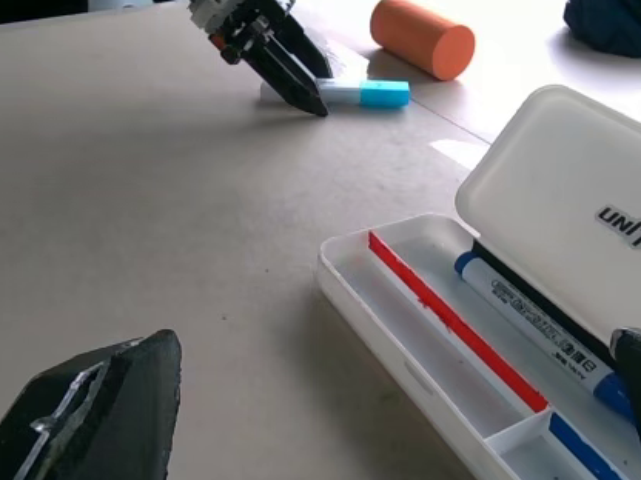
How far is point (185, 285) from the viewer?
301 mm

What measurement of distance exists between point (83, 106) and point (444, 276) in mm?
305

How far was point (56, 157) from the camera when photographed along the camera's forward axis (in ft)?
1.301

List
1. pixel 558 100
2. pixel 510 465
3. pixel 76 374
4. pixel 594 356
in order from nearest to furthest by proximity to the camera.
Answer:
pixel 76 374
pixel 510 465
pixel 594 356
pixel 558 100

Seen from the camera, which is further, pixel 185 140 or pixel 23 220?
pixel 185 140

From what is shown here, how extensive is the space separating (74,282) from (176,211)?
0.245 feet

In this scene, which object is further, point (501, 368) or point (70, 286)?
point (70, 286)

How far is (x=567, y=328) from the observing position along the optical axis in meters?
0.277

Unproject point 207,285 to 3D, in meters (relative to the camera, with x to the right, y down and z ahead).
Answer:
(-0.056, 0.023, 0.302)

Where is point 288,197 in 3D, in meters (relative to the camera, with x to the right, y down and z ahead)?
(-0.019, -0.025, 0.368)

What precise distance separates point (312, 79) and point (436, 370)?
0.265 meters

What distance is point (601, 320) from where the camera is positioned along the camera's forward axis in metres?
0.266

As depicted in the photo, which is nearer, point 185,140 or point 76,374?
point 76,374

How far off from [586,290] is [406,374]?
9.6cm

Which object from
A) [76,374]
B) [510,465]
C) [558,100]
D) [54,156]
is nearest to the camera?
[76,374]

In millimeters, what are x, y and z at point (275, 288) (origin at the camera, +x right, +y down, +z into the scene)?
(-22, 25, 302)

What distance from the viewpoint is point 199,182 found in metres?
0.379

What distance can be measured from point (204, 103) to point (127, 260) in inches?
7.47

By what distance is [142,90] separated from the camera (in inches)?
19.03

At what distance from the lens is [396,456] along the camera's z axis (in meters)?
0.226

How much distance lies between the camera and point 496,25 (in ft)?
2.103

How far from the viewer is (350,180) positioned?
0.385 metres

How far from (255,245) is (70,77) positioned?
271 millimetres
